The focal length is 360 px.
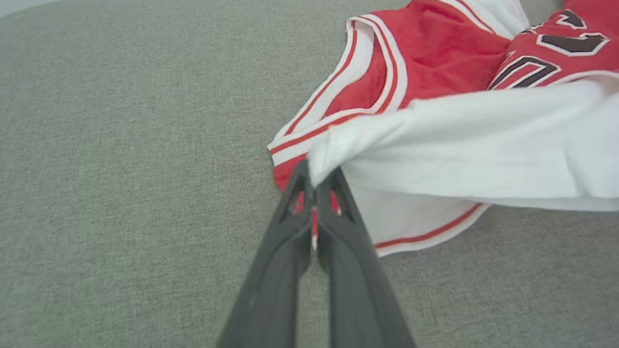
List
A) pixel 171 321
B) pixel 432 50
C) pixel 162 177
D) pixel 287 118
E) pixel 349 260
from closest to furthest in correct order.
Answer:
pixel 349 260 → pixel 171 321 → pixel 162 177 → pixel 287 118 → pixel 432 50

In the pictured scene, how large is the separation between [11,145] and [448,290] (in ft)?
0.858

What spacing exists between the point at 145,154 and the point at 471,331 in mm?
190

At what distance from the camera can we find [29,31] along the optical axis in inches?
11.28

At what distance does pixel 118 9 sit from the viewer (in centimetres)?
30.4

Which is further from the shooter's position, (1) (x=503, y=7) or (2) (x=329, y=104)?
(1) (x=503, y=7)

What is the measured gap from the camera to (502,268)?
6.97 inches

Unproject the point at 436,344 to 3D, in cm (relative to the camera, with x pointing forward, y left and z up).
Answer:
(16.1, -5.5, -7.4)

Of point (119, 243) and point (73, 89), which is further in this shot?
point (73, 89)

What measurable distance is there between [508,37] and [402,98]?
0.113 metres

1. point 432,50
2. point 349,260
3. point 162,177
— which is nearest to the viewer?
point 349,260

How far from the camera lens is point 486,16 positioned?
25.9 cm

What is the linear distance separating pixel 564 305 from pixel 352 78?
16.8cm

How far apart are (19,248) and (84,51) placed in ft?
0.526

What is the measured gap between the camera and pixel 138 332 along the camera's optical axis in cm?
15.9

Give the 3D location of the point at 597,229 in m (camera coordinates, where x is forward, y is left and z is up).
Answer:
(0.190, -0.155, -0.030)

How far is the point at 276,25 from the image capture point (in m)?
0.280

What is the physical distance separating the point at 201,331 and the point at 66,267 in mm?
73

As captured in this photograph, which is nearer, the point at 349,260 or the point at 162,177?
the point at 349,260

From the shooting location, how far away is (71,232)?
0.180 m

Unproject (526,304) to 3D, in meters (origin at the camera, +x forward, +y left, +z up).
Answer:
(0.171, -0.102, -0.061)

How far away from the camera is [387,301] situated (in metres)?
0.065

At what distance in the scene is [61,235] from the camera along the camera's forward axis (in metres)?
0.179
